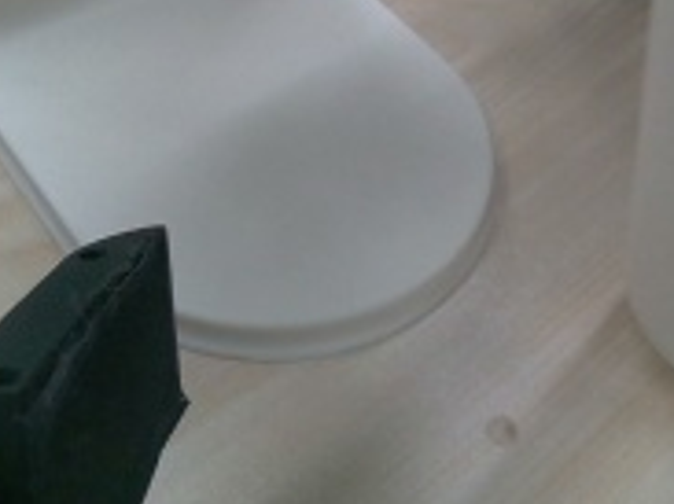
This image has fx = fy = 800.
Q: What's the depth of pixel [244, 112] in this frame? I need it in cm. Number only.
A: 19.1
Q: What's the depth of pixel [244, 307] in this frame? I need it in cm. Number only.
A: 16.3
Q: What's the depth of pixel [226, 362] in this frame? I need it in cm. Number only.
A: 16.8
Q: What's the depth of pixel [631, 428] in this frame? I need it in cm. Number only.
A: 16.6
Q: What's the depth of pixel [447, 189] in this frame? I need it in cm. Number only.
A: 18.5
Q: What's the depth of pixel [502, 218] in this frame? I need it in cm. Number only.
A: 19.4
